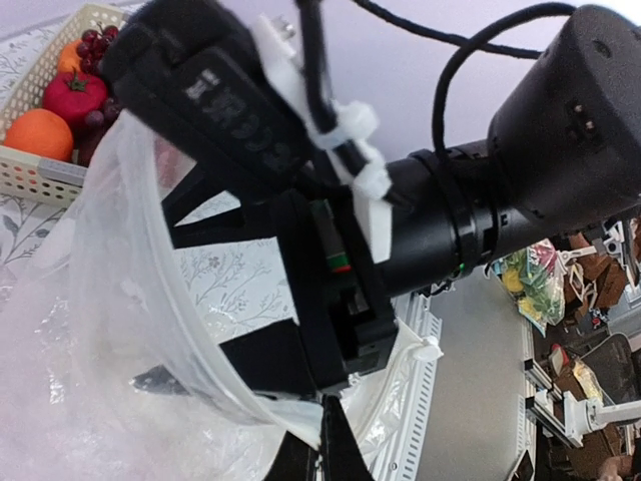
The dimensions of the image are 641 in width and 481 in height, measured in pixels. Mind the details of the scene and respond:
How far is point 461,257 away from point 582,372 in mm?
1528

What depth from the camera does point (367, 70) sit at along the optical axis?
0.652 m

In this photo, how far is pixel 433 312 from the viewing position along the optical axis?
1.893 ft

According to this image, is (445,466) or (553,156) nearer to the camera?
(553,156)

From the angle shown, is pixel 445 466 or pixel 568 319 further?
pixel 568 319

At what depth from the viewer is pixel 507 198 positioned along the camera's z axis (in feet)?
0.395

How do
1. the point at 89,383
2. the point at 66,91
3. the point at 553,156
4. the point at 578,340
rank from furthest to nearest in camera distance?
the point at 578,340 > the point at 66,91 > the point at 89,383 > the point at 553,156

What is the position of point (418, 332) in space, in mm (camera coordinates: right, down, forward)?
(164, 156, 524)

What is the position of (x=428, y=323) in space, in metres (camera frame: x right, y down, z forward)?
(0.189, 0.148, 0.550)

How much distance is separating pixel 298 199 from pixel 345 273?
0.034m

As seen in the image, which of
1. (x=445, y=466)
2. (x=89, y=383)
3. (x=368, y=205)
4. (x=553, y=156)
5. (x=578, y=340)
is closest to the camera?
(x=553, y=156)

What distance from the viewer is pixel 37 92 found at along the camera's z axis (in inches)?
10.56

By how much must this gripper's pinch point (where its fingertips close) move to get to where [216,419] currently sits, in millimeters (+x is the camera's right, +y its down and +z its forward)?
(-84, 101, 156)

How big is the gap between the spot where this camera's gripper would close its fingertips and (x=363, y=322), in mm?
30

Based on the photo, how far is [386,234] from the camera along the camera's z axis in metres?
0.116

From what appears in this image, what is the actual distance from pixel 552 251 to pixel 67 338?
994 mm

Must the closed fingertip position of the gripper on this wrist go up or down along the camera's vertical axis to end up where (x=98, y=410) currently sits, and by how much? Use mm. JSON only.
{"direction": "down", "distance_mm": 84}

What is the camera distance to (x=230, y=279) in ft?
1.218

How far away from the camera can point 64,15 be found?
0.386 meters

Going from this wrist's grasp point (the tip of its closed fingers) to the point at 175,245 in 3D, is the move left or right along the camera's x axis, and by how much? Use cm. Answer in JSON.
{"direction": "left", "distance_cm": 7.5}

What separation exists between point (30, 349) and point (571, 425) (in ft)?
3.870

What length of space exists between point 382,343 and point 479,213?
0.212 ft

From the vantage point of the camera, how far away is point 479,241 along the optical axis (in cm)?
12.7

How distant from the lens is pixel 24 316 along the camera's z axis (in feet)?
0.662

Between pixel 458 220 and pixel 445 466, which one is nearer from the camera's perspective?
pixel 458 220

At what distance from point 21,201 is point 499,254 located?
0.396 m

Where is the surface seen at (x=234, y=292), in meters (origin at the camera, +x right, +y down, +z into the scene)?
(-0.091, 0.062, 0.367)
